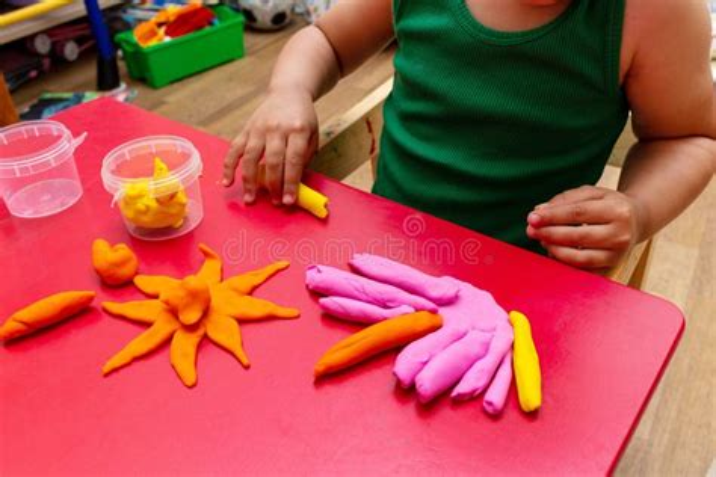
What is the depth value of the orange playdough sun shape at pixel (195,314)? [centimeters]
~67.2 centimeters.

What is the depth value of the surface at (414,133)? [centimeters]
~93.5 centimeters.

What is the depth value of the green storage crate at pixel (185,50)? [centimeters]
~221.2 centimeters.

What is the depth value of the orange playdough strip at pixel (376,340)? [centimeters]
~64.5 centimeters.

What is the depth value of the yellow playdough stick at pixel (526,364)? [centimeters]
~63.2 centimeters.

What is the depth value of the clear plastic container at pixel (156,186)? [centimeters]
~74.9 centimeters.

